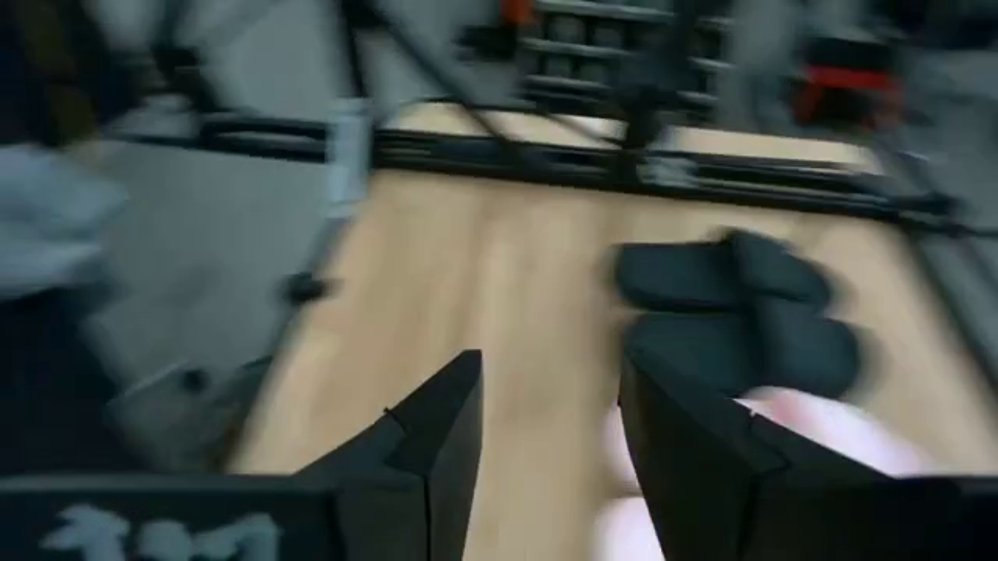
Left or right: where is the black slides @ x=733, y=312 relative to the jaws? Right
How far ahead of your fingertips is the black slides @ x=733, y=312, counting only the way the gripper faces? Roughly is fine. 13 inches
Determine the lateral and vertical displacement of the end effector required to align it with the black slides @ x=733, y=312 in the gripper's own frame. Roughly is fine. Right 8 inches / down 5 inches
